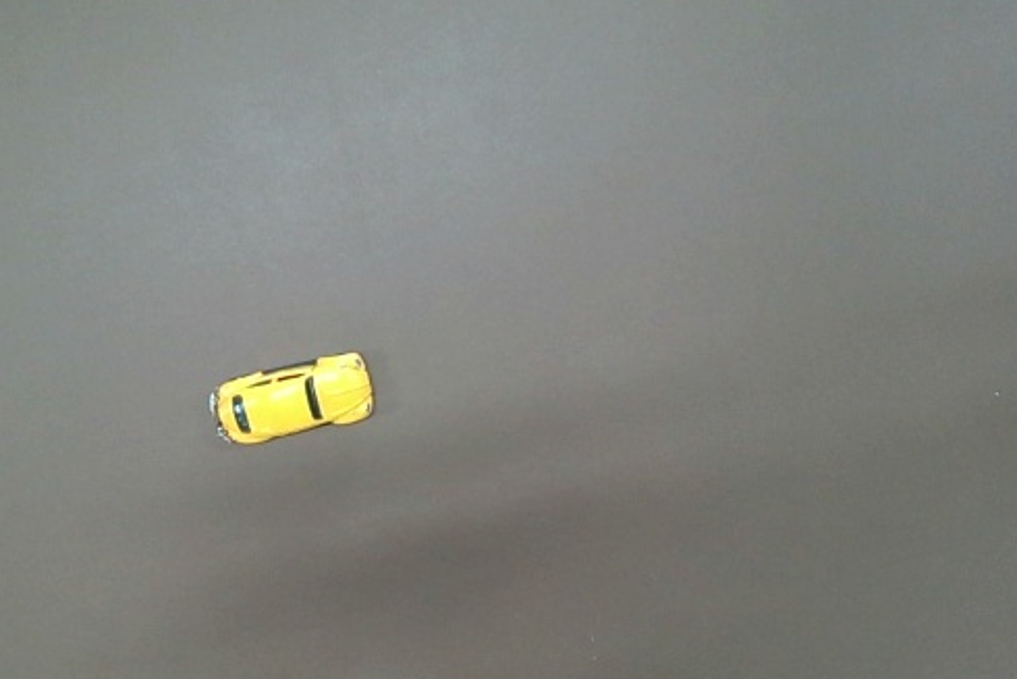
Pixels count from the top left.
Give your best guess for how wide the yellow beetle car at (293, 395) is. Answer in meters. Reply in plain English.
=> About 0.043 metres across.
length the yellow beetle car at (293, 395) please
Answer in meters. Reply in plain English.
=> Somewhere around 0.110 metres.
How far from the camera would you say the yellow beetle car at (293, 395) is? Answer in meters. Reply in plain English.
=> I'd say 0.535 metres.
